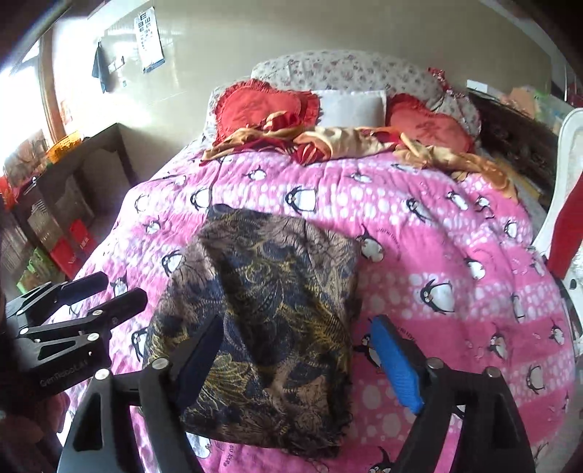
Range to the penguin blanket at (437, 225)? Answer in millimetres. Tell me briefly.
The camera is 292 mm from the penguin blanket at (437, 225).
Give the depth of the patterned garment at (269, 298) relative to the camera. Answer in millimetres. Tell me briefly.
The camera is 217 mm from the patterned garment at (269, 298).
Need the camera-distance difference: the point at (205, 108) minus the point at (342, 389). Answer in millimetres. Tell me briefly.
The point at (205, 108) is farther by 929 mm.
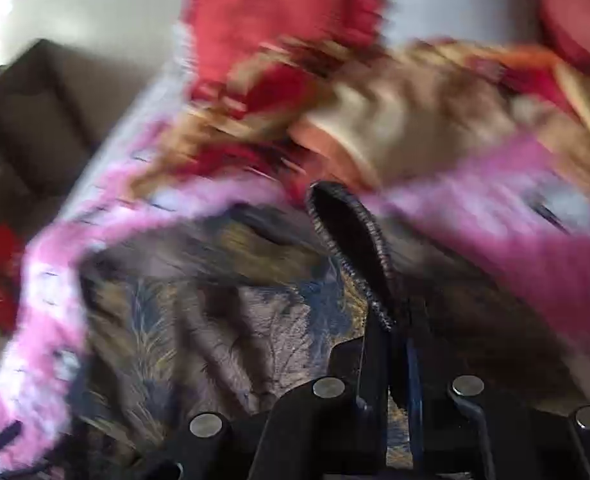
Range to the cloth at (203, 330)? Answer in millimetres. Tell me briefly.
The camera is 290 mm from the cloth at (203, 330).
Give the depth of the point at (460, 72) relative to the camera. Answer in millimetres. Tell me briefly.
The camera is 335 mm from the point at (460, 72).
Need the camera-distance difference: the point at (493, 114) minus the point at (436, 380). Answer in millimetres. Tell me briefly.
The point at (493, 114) is farther by 224 mm.
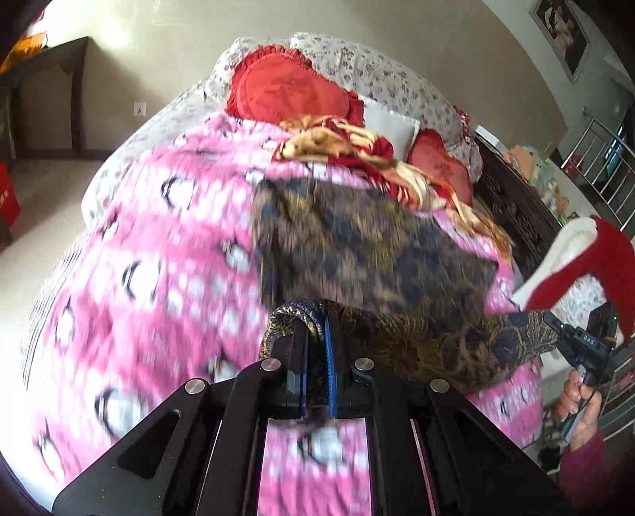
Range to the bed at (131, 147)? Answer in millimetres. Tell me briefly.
The camera is 383 mm from the bed at (131, 147).
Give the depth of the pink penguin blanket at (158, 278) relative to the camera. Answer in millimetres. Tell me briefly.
The camera is 210 mm from the pink penguin blanket at (158, 278).
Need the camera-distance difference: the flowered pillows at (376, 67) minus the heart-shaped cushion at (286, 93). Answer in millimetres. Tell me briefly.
The flowered pillows at (376, 67) is farther by 98 mm.
